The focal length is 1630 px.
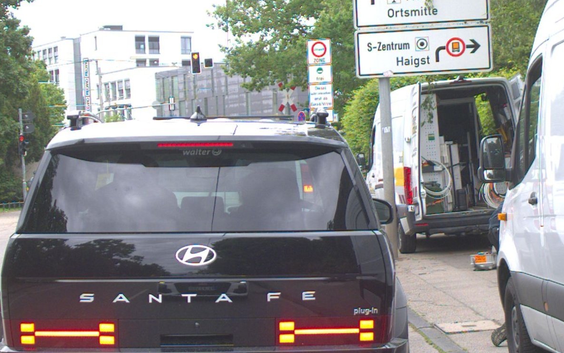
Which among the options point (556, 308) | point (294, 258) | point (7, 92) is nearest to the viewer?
point (294, 258)

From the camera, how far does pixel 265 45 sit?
215 ft

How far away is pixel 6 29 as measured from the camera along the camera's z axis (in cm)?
5922

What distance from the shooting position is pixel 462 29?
24.0 m

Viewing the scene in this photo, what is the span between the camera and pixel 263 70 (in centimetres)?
6622

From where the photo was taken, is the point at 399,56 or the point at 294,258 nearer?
the point at 294,258

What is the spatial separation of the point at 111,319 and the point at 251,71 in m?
59.3

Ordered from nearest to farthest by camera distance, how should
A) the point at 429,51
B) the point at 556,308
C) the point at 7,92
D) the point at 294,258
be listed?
the point at 294,258
the point at 556,308
the point at 429,51
the point at 7,92

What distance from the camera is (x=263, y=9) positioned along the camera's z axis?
208 ft

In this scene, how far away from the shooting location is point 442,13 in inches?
945

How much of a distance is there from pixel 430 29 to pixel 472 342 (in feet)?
36.9

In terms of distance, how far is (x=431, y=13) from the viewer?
78.9ft

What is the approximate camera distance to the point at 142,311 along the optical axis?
6647 millimetres

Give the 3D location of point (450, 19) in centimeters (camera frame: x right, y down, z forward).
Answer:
(248, -230, 2401)

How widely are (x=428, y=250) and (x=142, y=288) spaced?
62.2 ft

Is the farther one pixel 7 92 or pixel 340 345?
pixel 7 92

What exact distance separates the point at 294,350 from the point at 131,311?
69cm

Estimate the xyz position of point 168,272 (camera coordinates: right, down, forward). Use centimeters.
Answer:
(-47, 39, 670)

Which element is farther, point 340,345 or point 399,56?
point 399,56

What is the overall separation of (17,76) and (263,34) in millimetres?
9776

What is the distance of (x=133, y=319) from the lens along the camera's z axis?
6.68m

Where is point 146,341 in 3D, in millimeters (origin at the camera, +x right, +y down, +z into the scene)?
(-565, 685, 6776)

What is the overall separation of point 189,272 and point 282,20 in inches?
2255
